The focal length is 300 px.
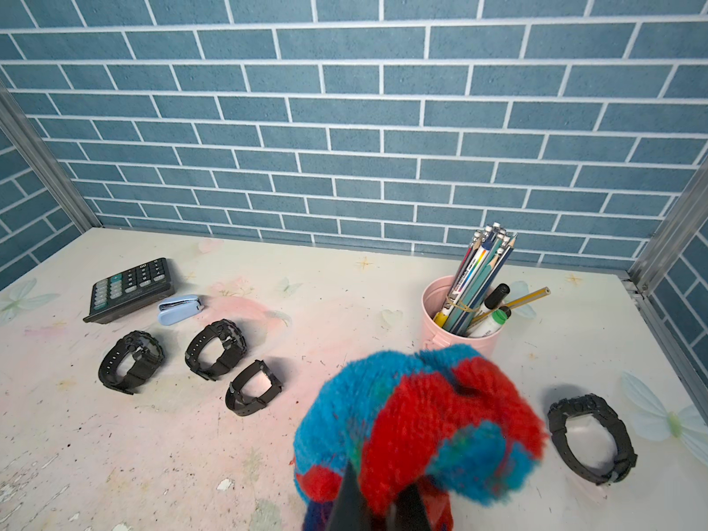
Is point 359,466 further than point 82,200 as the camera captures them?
No

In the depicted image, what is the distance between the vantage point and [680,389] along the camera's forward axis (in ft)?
1.21

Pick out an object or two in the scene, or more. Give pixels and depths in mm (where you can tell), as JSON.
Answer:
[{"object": "shaggy blue-and-red cloth", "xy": [421, 414]}, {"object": "smaller black watch", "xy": [244, 403], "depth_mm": 375}]

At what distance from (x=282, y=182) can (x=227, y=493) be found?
468 mm

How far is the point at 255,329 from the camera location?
48.2cm

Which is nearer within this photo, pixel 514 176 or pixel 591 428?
pixel 591 428

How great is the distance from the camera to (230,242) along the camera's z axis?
66.2 cm

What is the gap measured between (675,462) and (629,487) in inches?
2.80

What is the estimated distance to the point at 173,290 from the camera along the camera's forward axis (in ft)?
1.79

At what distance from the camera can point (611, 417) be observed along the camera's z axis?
318mm

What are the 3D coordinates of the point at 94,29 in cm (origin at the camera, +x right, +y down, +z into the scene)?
(-40.5, -34.3, 50.4)

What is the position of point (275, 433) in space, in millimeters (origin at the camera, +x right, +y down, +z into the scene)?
(-94, 191, 362)

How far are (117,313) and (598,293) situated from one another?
813 mm

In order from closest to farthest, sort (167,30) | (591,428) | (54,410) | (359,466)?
(359,466) < (591,428) < (54,410) < (167,30)

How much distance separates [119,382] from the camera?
40.1 cm

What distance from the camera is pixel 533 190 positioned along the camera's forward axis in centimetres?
49.9

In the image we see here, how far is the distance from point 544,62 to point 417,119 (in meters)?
0.18

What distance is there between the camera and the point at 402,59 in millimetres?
432
